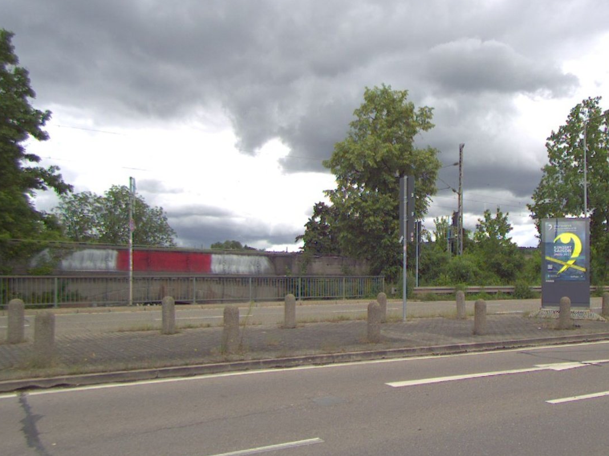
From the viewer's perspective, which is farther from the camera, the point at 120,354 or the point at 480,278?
the point at 480,278

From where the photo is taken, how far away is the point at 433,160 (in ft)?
93.0

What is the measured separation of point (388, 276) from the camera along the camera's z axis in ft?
91.8

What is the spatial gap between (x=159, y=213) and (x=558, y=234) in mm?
42382

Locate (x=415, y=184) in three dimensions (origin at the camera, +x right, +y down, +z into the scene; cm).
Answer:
(569, -215, 2831)

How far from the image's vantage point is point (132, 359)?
27.1ft

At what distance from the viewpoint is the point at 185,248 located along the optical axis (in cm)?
2925

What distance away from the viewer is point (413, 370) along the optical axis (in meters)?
7.97

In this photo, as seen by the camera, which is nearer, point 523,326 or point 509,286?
point 523,326

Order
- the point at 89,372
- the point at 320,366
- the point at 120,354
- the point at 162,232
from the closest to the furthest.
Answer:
the point at 89,372
the point at 320,366
the point at 120,354
the point at 162,232

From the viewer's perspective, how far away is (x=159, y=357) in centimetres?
871

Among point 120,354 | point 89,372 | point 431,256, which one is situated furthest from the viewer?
point 431,256

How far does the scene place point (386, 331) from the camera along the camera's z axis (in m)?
11.6

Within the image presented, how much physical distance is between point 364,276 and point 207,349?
17.0 metres

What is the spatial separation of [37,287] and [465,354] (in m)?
22.2

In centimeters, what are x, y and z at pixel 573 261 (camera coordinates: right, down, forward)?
(813, 94, 1623)

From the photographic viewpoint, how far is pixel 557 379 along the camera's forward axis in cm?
728

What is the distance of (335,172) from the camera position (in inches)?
1105

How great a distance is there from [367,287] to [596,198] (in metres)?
21.9

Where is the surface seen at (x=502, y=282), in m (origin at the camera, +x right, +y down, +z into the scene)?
(10.79, 2.83, 29.50)

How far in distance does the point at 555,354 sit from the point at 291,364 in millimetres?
4742

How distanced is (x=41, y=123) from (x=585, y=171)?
3199cm
